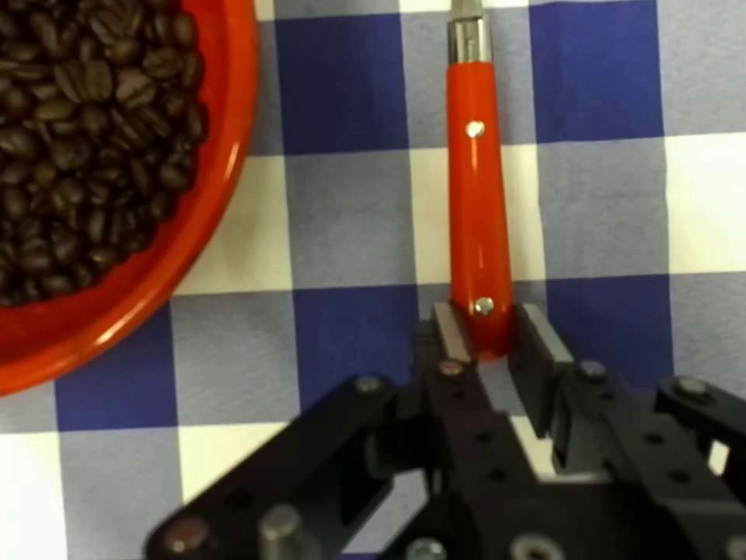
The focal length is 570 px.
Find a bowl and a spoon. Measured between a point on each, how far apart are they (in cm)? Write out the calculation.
Bowl: pixel (229, 147), depth ≈ 13.0 cm
Spoon: pixel (476, 194), depth ≈ 16.4 cm
Gap in the image plane ≈ 6.3 cm
Depth gap = 16.4 − 13.0 = 3.4 cm
Straight-line distance = √(gap in the image plane² + depth gap²) = √(6.3² + 3.4²) = 7.2 cm
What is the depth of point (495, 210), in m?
0.17
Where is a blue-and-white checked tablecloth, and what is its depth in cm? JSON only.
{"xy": [348, 225], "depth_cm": 18.3}
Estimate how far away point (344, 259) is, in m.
0.18
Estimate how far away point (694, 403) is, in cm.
11.8
